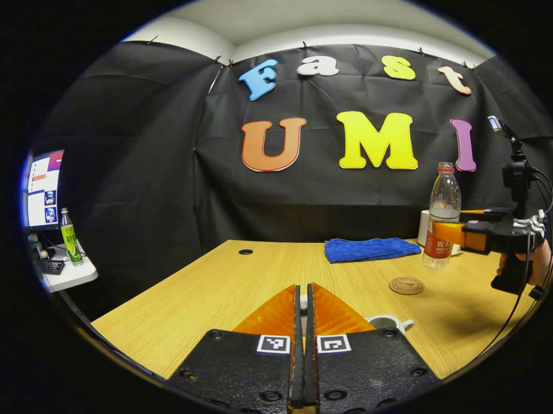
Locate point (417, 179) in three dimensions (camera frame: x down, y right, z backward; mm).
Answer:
(-127, 533, -536)

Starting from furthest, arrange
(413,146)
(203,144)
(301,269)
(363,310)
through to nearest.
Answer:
(203,144), (413,146), (301,269), (363,310)

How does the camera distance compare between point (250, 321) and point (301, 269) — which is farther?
point (301, 269)

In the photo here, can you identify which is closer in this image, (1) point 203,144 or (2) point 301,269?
(2) point 301,269

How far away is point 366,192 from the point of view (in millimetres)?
608

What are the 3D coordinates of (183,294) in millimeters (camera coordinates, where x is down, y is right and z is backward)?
(193, -195, -291)

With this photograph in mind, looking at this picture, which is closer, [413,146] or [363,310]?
[363,310]

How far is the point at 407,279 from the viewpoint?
0.30 metres

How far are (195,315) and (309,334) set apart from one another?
25.3 cm

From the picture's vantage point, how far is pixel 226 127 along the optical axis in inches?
29.86

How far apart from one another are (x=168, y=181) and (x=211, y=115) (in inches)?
16.39

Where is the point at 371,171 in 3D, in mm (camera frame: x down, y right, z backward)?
(-156, 351, -601)

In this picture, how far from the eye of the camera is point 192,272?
15.52 inches

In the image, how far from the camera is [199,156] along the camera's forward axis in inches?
29.74

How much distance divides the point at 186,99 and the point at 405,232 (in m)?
1.19

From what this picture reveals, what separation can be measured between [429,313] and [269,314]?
29.4 centimetres

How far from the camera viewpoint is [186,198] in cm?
71.7

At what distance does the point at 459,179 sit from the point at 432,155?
0.595ft

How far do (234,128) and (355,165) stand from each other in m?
0.57

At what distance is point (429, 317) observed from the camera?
0.531ft

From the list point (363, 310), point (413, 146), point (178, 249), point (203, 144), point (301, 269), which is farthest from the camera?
point (203, 144)

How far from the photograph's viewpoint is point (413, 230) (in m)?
0.57

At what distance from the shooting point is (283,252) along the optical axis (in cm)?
57.2
